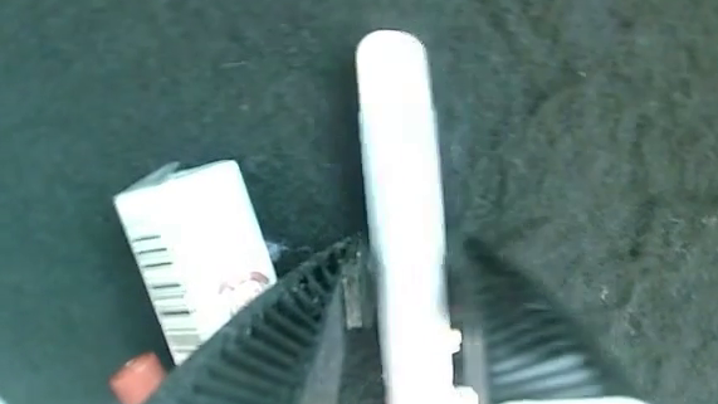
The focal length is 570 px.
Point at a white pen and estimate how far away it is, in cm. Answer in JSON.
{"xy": [400, 189], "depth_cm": 12.9}
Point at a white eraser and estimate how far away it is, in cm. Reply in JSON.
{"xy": [195, 246], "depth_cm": 13.6}
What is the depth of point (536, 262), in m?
0.15
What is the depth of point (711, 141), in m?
0.15
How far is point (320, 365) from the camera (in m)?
0.10
